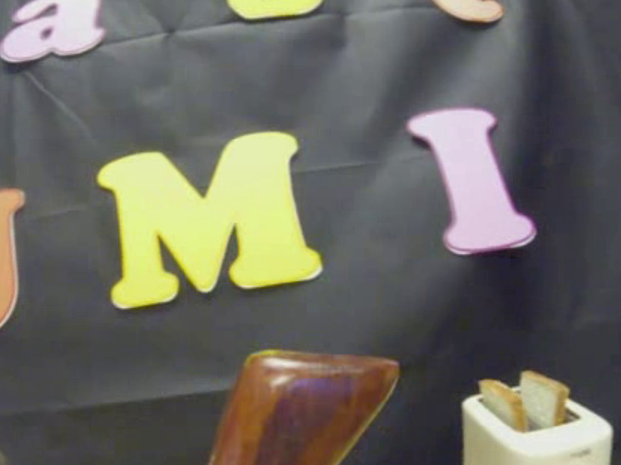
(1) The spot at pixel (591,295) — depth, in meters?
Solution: 0.805 m.
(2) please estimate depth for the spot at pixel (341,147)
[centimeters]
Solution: 84.4 cm.
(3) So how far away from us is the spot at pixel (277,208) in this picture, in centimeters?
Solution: 81.2 cm.
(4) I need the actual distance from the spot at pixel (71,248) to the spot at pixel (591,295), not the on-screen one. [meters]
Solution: 0.956 m.
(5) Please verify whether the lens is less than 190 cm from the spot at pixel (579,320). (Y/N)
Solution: Y.
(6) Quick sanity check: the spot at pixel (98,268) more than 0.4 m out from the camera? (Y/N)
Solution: Y.
